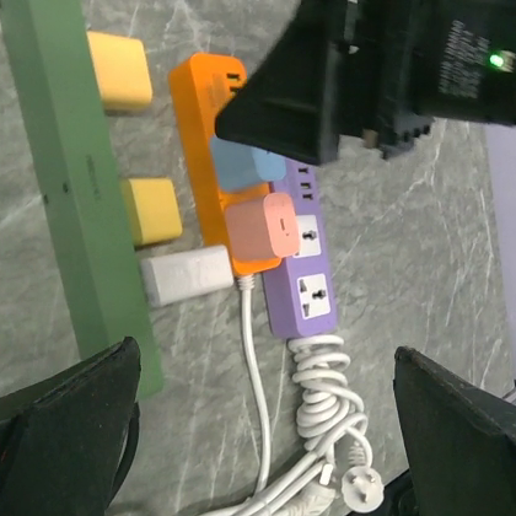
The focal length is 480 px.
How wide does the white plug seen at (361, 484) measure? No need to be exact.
Looks like 3 cm.
